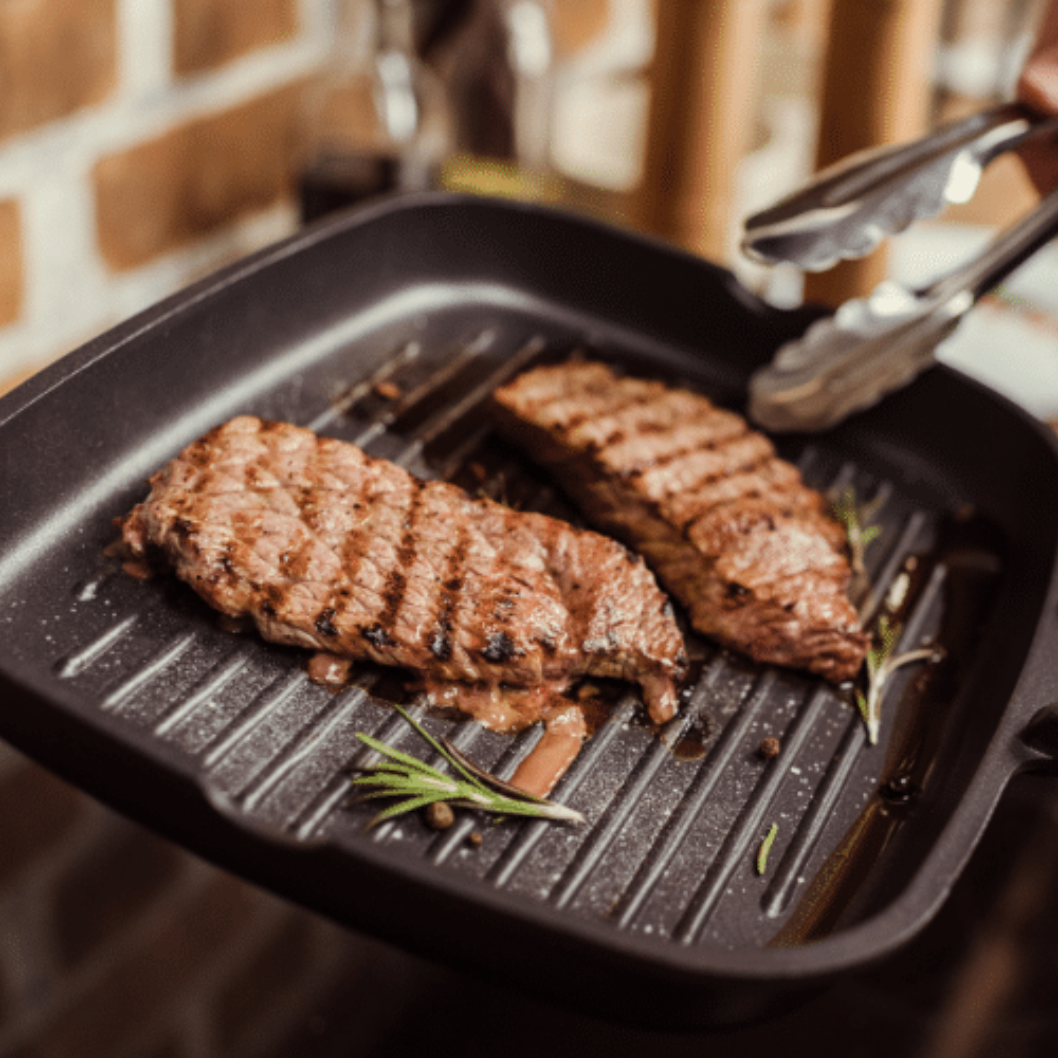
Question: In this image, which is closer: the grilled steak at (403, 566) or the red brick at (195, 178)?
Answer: grilled steak

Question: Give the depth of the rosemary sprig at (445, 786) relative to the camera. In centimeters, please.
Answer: 62.8

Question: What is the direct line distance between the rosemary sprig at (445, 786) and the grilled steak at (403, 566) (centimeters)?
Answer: 8.4

